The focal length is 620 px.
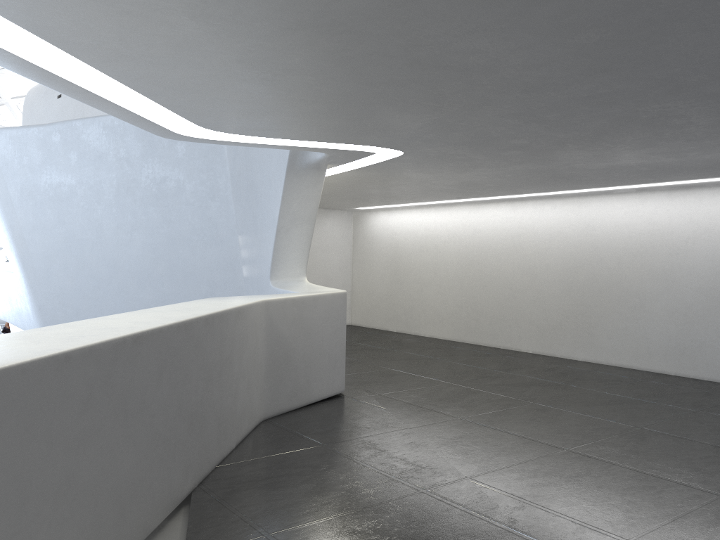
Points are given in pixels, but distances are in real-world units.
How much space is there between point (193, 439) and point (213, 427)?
0.57 meters

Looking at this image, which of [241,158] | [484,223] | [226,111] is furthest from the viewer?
[484,223]

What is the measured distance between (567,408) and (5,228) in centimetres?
1615

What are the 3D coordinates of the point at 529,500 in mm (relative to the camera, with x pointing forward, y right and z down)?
(5936, 1617, 2192)

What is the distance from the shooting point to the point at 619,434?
8.29 metres

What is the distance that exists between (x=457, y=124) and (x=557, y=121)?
45.2 inches

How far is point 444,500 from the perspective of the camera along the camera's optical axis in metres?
5.88

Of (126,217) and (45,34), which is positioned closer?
(45,34)

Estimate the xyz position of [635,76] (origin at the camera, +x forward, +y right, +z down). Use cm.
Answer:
(548, 242, -170)

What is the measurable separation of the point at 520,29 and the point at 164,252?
40.4 ft

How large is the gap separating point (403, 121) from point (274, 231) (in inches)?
195

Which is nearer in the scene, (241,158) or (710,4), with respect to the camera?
(710,4)

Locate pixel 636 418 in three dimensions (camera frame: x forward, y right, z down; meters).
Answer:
(9.18, 4.08, 2.18)

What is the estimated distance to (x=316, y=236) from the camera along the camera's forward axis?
794 inches

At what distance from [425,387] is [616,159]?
492 cm

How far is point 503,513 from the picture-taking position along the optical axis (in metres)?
5.61

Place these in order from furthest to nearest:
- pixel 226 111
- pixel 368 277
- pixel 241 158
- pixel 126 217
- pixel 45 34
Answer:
pixel 368 277 > pixel 126 217 > pixel 241 158 > pixel 226 111 > pixel 45 34

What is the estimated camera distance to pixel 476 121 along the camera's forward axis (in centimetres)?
730

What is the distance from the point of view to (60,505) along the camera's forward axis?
3.77 metres

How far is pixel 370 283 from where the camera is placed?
20352 mm

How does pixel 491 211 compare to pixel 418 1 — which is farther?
pixel 491 211

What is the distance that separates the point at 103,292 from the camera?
1605 cm

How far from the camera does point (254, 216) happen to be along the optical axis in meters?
12.7
